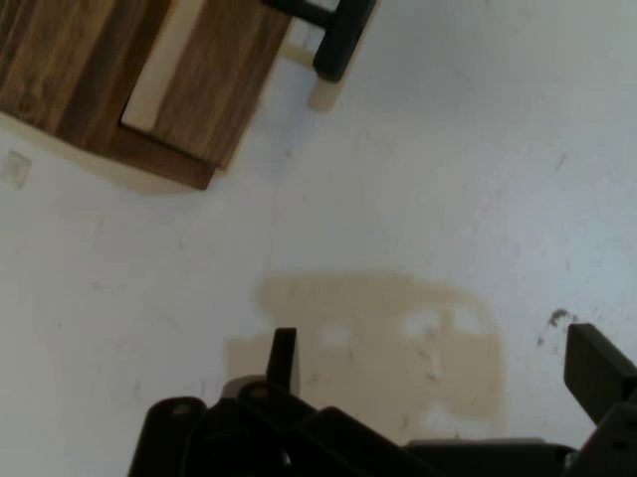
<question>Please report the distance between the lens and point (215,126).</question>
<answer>Roughly 339 millimeters from the viewpoint.</answer>
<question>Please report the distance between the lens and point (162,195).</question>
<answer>Roughly 403 millimeters from the viewpoint.</answer>
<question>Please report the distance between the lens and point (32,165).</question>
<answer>Roughly 425 millimeters from the viewpoint.</answer>
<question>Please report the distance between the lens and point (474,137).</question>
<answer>Roughly 362 millimeters from the viewpoint.</answer>
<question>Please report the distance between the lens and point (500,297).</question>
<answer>Roughly 355 millimeters from the viewpoint.</answer>
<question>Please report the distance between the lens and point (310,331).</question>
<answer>Roughly 379 millimeters from the viewpoint.</answer>
